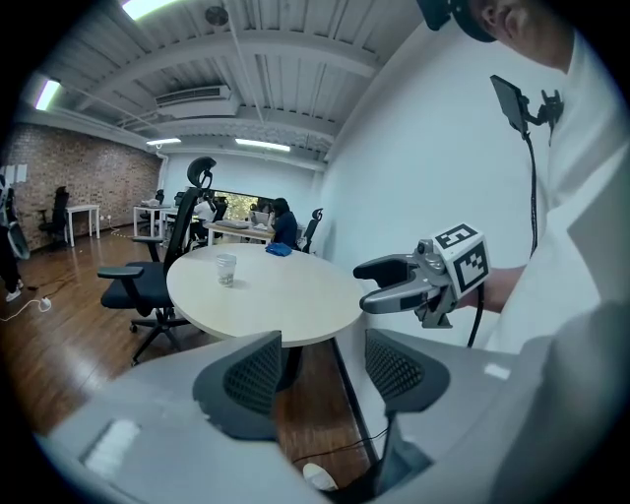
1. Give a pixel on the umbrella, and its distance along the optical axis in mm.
no umbrella in this image
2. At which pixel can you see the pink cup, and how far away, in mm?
no pink cup in this image
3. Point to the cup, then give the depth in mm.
225,270, 467 mm
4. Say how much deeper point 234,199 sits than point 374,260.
roughly 3372 mm
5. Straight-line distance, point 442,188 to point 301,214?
roughly 3674 mm
